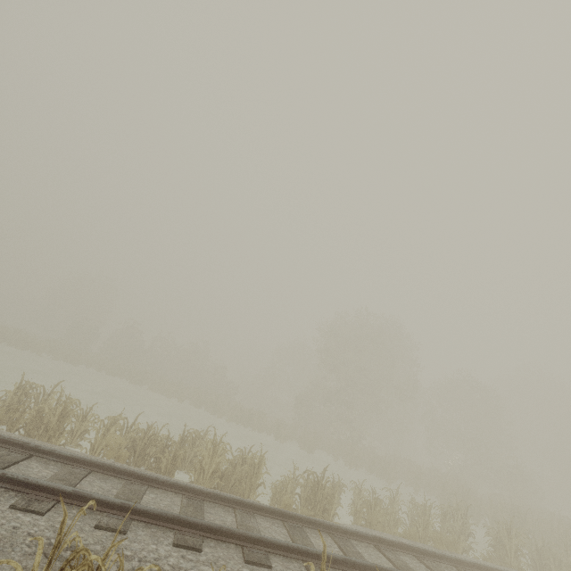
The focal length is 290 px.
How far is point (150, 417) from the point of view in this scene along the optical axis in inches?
781

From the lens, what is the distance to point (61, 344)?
31797 mm

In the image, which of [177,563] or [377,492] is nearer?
[177,563]

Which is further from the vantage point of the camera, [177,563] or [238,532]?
[238,532]

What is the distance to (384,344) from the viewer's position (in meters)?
29.4

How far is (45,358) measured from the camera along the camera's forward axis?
97.2 ft

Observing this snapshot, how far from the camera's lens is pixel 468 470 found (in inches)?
1103

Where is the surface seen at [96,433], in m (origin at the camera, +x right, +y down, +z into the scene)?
(-5.64, 4.42, 8.54)

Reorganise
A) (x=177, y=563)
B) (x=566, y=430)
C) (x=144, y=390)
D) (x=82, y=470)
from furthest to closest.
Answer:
(x=566, y=430) > (x=144, y=390) > (x=82, y=470) > (x=177, y=563)

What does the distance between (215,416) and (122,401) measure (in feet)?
28.5

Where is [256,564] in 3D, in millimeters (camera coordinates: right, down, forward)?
(-483, 4646, 4758)

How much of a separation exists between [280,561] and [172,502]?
8.06 ft

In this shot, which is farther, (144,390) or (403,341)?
(403,341)

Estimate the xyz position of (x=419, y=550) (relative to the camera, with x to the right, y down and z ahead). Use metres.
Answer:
(3.46, 6.83, 7.35)

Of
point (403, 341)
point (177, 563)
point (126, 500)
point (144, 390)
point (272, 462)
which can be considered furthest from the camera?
point (403, 341)

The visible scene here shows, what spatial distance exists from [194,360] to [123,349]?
956 cm

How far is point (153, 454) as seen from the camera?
8.88 meters

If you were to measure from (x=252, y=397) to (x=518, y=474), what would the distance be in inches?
1258

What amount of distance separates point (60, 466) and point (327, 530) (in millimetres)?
6203

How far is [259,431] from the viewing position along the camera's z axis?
25125mm

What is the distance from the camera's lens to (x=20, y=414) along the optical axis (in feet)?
27.1

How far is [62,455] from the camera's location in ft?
19.9
